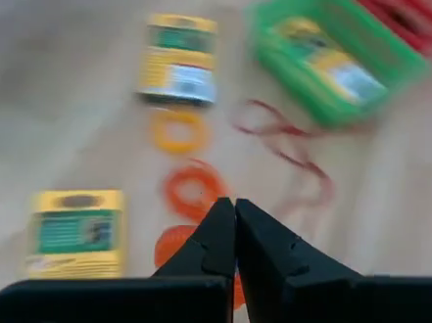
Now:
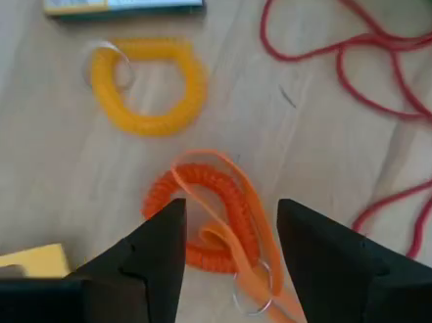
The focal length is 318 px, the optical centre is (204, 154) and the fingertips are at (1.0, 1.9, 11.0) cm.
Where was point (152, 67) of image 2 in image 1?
[180, 124]
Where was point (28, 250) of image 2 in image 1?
[104, 189]
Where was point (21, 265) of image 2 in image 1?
[97, 195]
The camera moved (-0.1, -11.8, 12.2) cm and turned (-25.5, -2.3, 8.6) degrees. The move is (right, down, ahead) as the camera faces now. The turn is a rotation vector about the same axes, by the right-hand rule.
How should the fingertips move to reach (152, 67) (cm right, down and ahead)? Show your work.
Same point in image 1: (180, 124)
Lens distortion: small
With the camera's turn undone = (180, 124) rotated by (25.5, 2.3, -8.6) degrees = (174, -31)
Parallax in y = -31 − 67 = -98 px
Pixels from centre = -31 − 154 = -185 px
Depth = (focal length × move down − pixels from centre × move ahead) / parallax = (318 × (-11.8) − (-185) × 12.2) / (-98) = (-3752.4 − (-2257)) / (-98) = -1495.4 / (-98) = 15.3 cm
Right of the camera = (x − centre x) × depth / focal length = (152 − 204) × 15.3 / 318 = -2.5 cm
Down from the camera = (y − centre y) × depth / focal length = (67 − 154) × 15.3 / 318 = -4.2 cm
Offset = (right, down, depth) − fingertips = (-2.5, -4.2, 15.3) − (1.0, 1.9, 11.0) = (-3.5, -6.1, 4.3) cm
Between the fingers? no
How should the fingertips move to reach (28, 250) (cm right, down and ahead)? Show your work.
Same point in image 1: (104, 189)
Lens distortion: small
With the camera's turn undone = (104, 189) rotated by (25.5, 2.3, -8.6) degrees = (110, 59)
Parallax in y = 59 − 250 = -191 px
Pixels from centre = 59 − 154 = -95 px
Depth = (focal length × move down − pixels from centre × move ahead) / parallax = (318 × (-11.8) − (-95) × 12.2) / (-191) = (-3752.4 − (-1159)) / (-191) = -2593.4 / (-191) = 13.6 cm
Right of the camera = (x − centre x) × depth / focal length = (28 − 204) × 13.6 / 318 = -7.5 cm
Down from the camera = (y − centre y) × depth / focal length = (250 − 154) × 13.6 / 318 = 4.1 cm
Offset = (right, down, depth) − fingertips = (-7.5, 4.1, 13.6) − (1.0, 1.9, 11.0) = (-8.5, 2.2, 2.6) cm
Between the fingers? no
